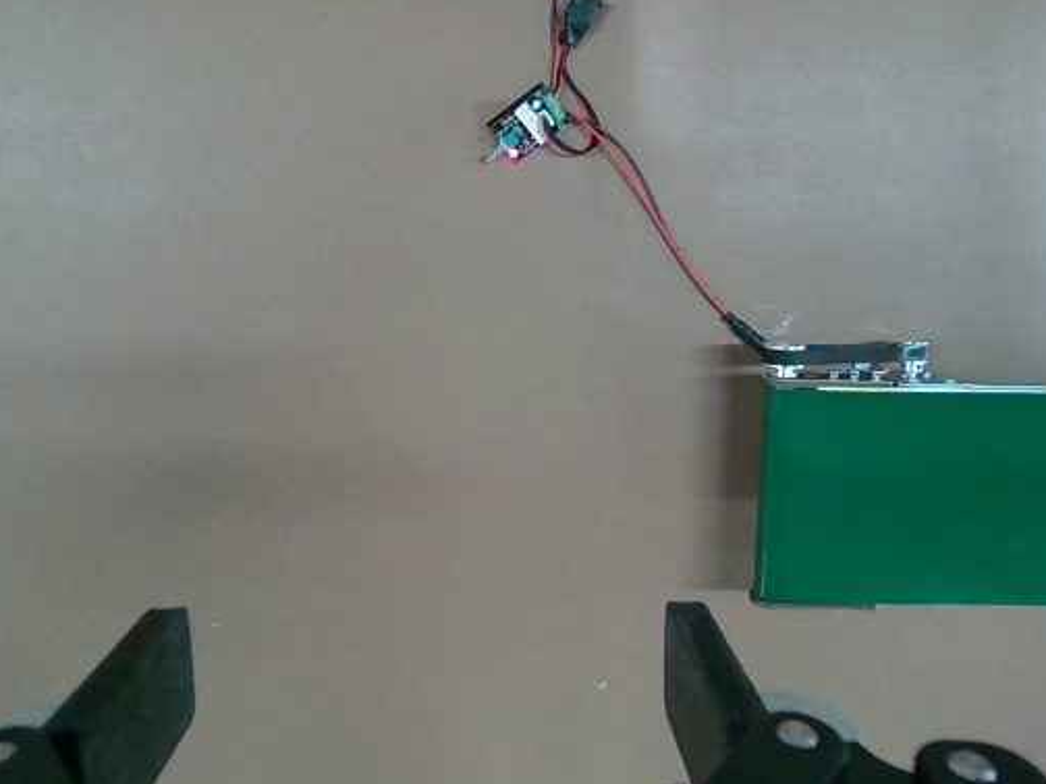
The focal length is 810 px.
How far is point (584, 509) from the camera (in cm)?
60.8
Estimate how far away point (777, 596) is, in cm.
54.2
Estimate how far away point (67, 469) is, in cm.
60.8
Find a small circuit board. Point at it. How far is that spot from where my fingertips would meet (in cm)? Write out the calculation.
Where the fingertips would meet: at (433, 624), depth ≈ 16.4 cm
Small circuit board: at (526, 125), depth ≈ 56.6 cm
Ahead = object depth - fingertip depth = 56.6 - 16.4 = 40.2 cm
Right of the fingertips ≈ 4.0 cm
Down from the fingertips ≈ -19.9 cm
Total distance = √(ahead² + right² + down²) = √(40.2² + 4.0² + (-19.9)²) = 45.0 cm
